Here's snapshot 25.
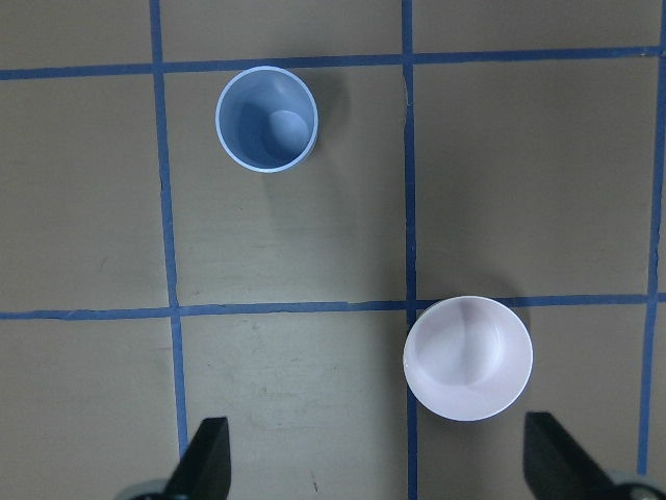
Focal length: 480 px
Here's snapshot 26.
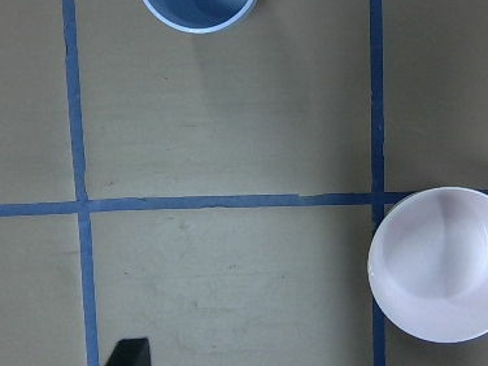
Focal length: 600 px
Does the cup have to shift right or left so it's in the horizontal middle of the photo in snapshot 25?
left
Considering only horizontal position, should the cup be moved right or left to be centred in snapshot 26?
left
